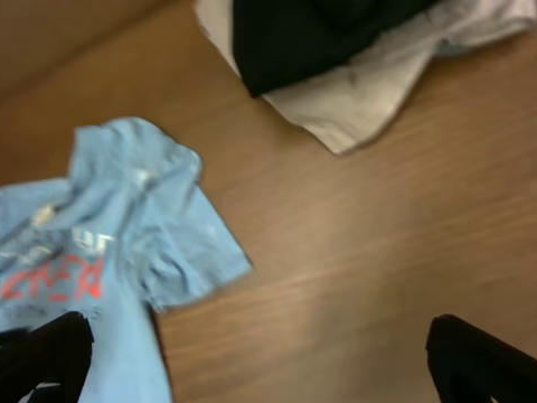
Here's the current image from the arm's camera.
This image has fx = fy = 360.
Operator: How far is the T-shirt at x=103, y=242 from where the fingertips are?
(1) 0.391 meters (2) 2.875 meters (3) 0.760 meters (4) 1.478 meters
Robot: (1) 0.391 meters
